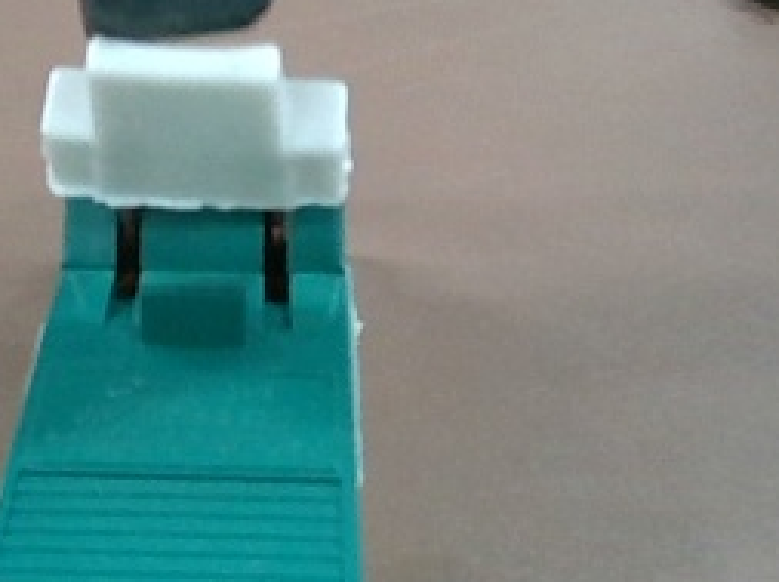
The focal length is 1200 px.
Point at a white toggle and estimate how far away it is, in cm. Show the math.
Position in the image: (195, 133)
Opposite edges: (43, 117), (348, 134)
Apparent span = √((348 − 43)² + (134 − 117)²) = 305 px
Actual span ≈ 4.1 cm
Distance = focal length × actual span / apparent span = 1200 × 4.1 / 305 = 16.1 cm
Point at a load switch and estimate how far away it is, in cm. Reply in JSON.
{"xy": [167, 509], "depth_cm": 14.0}
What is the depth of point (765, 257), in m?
0.236
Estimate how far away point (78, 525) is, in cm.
13.8
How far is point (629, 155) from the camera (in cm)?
27.2
